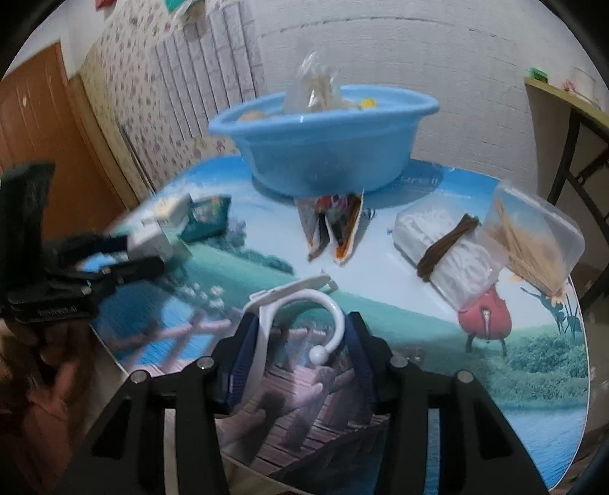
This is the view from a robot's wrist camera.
Which one is closer to the lens, point [168, 284] or point [177, 98], in this image?
Answer:
point [168, 284]
I'd like to know which is nearer the camera: point [392, 198] or point [151, 332].
Answer:
point [151, 332]
For my depth test, please say which of point [426, 301] and point [373, 384] is the farther object.
Answer:
point [426, 301]
Is the separation between point [306, 171] and the camera under 5 inches? (yes/no)
Answer:
no
Determine the distance from point [373, 384] to point [426, 301].
Answer:
about 3.5 inches
